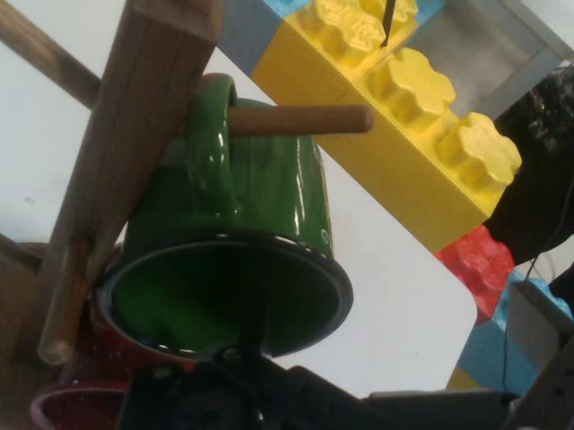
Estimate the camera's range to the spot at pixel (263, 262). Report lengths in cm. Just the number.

22

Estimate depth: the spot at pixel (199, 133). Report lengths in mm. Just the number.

156

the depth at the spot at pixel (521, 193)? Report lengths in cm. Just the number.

100

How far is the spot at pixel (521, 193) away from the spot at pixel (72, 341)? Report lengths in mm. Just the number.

973

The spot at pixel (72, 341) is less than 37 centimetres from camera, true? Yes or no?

yes

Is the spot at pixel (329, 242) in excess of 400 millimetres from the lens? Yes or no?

no

